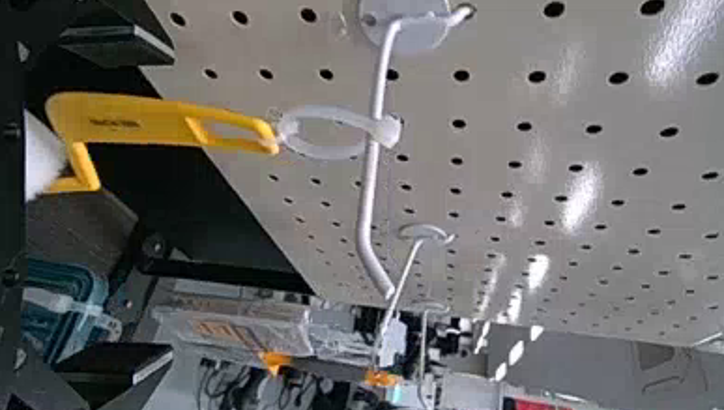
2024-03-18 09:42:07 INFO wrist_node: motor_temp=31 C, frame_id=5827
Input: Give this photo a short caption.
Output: Yellow item hanging from a pegboard hook
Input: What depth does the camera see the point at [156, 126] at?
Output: 0.143m
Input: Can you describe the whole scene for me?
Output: A pale pegboard with rows of dark holes fills much of the view, with metal hooks sticking out of it. A yellow plastic item hangs from the nearest hook by a whitish loop. Behind it is a cluttered area with packaged goods and other items, and black gripper parts show at the left edge.
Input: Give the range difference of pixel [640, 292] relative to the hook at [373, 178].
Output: 0.197m
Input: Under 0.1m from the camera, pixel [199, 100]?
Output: no
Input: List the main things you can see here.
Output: A pegboard, metal hooks, a yellow plastic item, a whitish loop, black gripper parts, a teal item and some background clutter.
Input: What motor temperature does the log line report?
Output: 31 C
